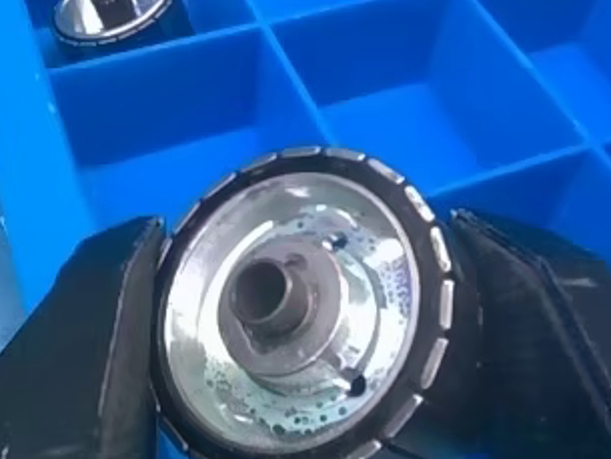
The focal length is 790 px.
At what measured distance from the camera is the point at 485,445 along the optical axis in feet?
0.301

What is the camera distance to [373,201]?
95 mm

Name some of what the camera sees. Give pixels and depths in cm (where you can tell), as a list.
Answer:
- metal rollers (301,321): 8.9 cm
- blue tray (29,263)

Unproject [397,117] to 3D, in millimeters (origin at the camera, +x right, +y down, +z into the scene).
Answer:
(24, -30, 216)

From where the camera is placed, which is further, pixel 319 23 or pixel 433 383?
pixel 319 23

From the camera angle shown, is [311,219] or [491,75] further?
[491,75]

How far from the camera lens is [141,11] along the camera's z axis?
0.208 meters

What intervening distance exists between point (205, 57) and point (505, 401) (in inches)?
4.86

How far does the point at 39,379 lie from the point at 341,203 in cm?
4.2

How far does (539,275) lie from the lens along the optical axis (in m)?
0.081

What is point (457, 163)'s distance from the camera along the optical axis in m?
0.209

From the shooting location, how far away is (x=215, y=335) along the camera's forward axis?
9.4cm

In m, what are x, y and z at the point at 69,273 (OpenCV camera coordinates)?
(-0.026, 0.005, 0.084)

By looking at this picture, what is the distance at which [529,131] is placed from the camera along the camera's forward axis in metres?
0.191

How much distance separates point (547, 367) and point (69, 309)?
1.80 inches

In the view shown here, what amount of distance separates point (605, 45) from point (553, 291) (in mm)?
174

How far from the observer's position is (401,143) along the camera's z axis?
0.211m

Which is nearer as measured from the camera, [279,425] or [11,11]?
[279,425]
